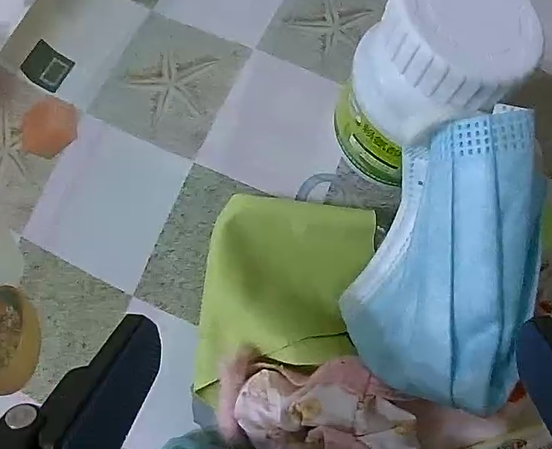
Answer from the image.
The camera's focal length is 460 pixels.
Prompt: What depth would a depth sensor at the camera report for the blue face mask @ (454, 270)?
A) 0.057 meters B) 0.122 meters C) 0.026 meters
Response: B

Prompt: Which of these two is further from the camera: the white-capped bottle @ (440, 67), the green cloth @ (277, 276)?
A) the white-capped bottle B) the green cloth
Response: B

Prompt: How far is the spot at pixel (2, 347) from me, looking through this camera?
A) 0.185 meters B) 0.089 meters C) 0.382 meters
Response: A

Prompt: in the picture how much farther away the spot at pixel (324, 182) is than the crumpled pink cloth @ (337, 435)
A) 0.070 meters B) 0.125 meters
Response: A

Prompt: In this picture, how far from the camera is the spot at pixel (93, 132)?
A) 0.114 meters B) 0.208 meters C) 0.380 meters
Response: B

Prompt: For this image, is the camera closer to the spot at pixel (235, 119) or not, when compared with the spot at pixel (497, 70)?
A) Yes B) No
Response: B

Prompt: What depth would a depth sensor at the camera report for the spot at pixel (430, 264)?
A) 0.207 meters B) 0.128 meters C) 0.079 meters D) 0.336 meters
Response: B

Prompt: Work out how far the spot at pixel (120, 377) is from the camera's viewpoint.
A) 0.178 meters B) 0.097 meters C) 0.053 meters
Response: B

